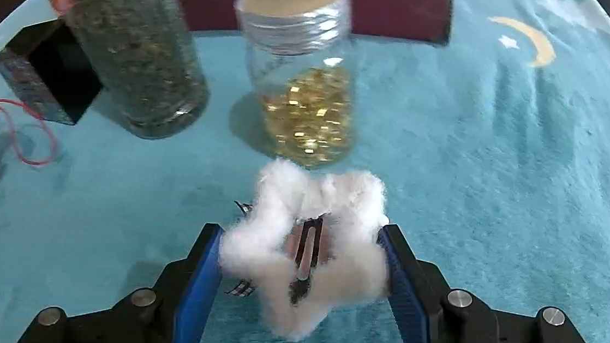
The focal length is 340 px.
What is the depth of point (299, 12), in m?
0.10
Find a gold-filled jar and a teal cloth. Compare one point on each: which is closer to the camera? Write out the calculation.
Gold-filled jar: pixel (294, 18), depth ≈ 10.1 cm
Teal cloth: pixel (545, 185), depth ≈ 13.1 cm
Compare the depths: 10.1 < 13.1
Answer: gold-filled jar
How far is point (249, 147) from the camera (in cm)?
16.9
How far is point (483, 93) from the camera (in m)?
0.17
